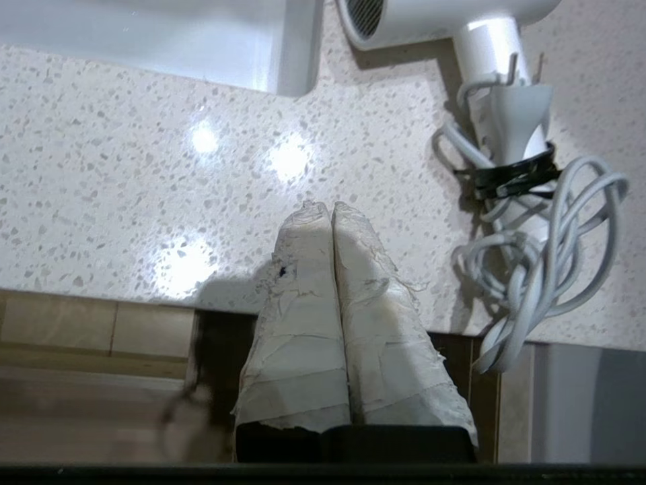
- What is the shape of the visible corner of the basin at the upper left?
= The visible corner of the basin is rounded.
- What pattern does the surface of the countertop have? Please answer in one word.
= Speckled
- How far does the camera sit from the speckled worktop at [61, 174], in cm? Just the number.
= 22.0
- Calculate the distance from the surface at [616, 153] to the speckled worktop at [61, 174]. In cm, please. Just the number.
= 35.5
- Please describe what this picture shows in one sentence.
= The picture shows a gripper with two fingers wrapped in worn, pale tape above a light countertop, with part of a basin at the upper left and a white hair dryer with a bundled cord at the right.
